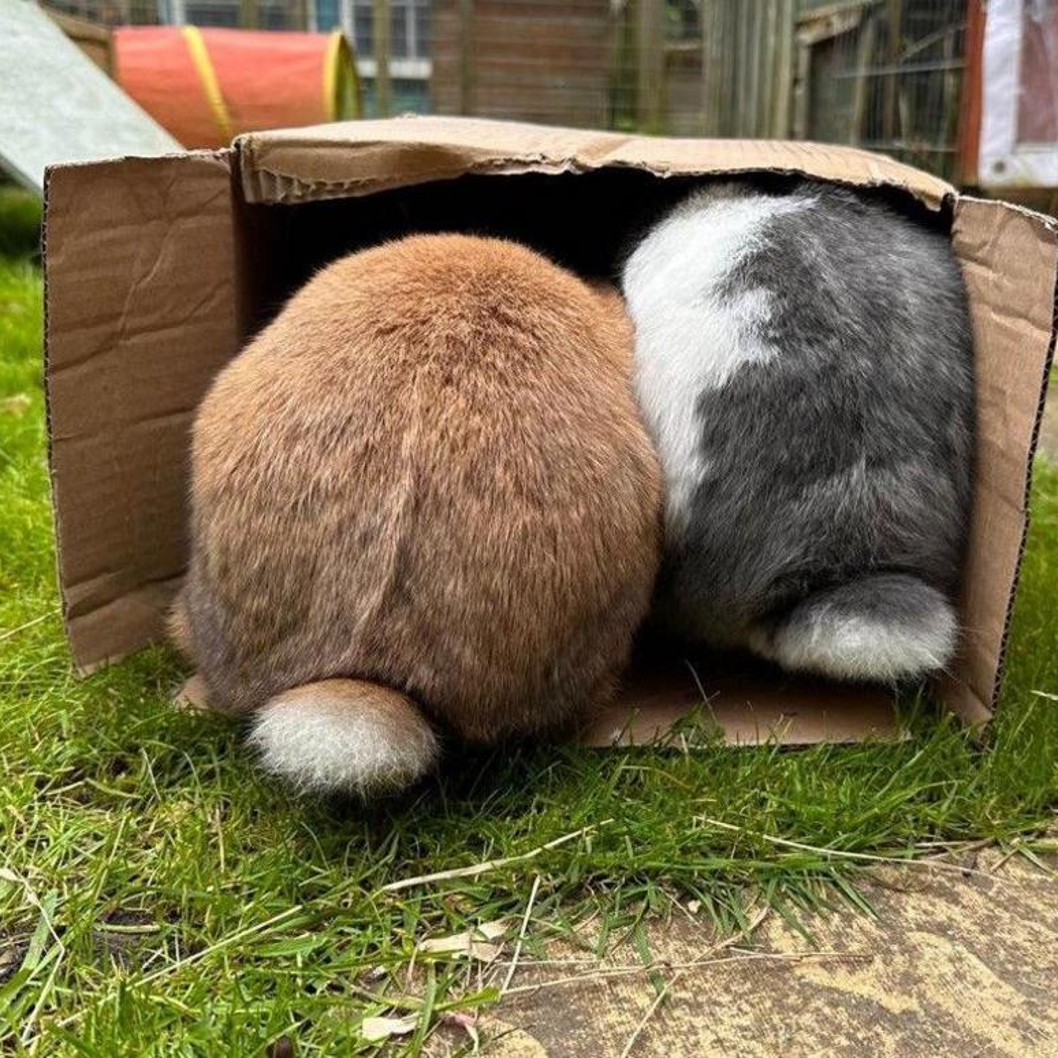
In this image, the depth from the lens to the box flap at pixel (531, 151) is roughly 69.4 centimetres.
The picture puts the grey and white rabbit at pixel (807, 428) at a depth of 64.6 centimetres.
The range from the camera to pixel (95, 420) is 68.3 centimetres.
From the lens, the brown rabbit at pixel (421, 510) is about 57.4 centimetres away.
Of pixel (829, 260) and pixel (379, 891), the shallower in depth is pixel (379, 891).
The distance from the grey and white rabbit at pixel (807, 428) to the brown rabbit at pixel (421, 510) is 16.8 centimetres.
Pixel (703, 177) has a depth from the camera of 73.4 centimetres.
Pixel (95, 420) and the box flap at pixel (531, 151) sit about 22.2 centimetres from each other.
